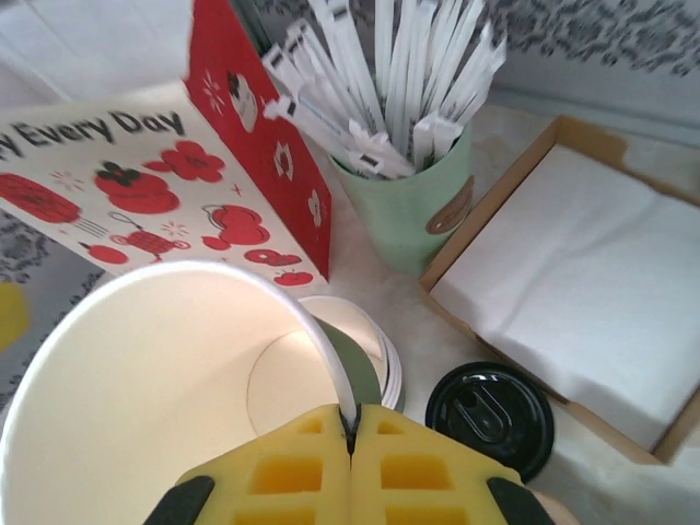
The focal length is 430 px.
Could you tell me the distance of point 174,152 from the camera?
0.263 m

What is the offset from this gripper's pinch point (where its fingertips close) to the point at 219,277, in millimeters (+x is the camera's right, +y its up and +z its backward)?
(-32, 33, -10)

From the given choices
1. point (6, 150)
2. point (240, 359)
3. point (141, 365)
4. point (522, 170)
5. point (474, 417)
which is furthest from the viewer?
point (522, 170)

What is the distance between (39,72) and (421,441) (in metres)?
0.404

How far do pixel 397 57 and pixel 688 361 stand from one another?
30.8cm

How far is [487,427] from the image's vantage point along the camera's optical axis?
1.095 feet

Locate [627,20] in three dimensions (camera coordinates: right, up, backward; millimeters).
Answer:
(245, 218, -376)

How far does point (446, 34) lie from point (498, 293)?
21.0 centimetres

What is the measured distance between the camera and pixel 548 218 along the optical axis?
15.32 inches

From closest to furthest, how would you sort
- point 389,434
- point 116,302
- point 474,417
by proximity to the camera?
point 389,434 < point 116,302 < point 474,417

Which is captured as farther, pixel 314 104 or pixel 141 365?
pixel 314 104

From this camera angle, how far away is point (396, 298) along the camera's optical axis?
41.8 cm

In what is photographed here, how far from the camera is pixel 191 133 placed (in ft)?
0.808

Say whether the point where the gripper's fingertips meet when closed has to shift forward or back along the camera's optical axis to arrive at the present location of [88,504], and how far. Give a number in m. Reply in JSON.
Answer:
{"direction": "forward", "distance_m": 0.020}

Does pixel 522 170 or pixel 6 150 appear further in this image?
pixel 522 170

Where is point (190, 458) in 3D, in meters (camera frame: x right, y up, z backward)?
(-0.055, -0.067, -0.148)

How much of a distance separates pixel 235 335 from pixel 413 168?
0.598 feet

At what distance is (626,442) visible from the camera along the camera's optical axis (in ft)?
0.938

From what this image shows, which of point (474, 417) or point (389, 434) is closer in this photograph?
point (389, 434)

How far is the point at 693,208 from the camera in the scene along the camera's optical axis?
35.9 centimetres

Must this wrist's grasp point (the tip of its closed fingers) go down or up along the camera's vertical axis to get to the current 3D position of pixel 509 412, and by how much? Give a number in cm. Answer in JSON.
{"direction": "down", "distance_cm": 7.7}

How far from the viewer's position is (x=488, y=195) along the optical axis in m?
0.374

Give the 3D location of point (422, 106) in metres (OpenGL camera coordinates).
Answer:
(0.053, 0.117, -0.314)

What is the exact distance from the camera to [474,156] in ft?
1.504

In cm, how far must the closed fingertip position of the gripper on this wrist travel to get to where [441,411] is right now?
26.4

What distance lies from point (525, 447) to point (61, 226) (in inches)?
15.78

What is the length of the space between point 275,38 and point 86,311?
0.636m
